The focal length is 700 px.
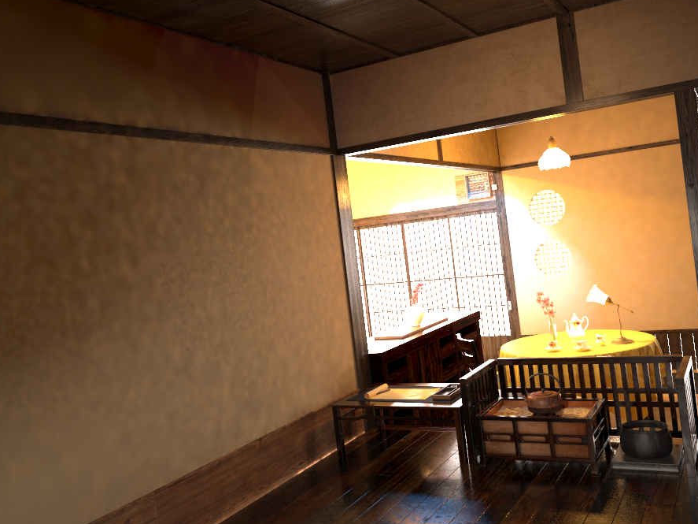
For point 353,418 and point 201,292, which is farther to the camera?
point 353,418

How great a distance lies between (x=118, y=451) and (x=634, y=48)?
3525mm

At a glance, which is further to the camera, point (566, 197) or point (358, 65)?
point (566, 197)

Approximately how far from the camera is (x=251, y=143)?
4180mm

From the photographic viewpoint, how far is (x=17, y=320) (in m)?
2.80

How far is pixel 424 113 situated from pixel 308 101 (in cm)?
81

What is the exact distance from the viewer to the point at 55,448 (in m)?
2.90

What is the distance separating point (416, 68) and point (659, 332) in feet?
15.4

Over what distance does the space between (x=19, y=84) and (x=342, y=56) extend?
2.28 m

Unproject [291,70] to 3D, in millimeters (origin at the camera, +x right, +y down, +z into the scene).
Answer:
(-387, -1287, 4654)

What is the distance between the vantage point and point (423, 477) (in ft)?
13.0

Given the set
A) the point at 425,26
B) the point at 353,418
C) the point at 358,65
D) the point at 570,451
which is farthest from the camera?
the point at 358,65

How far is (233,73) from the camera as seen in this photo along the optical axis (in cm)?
411

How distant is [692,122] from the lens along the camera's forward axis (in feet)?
12.8

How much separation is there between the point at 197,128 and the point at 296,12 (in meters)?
0.82

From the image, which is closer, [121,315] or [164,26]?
[121,315]

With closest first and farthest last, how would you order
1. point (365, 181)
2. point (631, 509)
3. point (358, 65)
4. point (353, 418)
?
point (631, 509) < point (353, 418) < point (358, 65) < point (365, 181)

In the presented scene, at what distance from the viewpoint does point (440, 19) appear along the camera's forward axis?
400cm

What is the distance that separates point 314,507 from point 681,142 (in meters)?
2.88

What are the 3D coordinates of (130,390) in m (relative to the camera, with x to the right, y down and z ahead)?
(-1.01, 0.59, 3.26)

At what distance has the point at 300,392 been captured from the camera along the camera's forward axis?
443cm

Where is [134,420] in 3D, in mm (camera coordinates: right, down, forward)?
(-993, 730, 3265)

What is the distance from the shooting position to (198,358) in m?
3.67
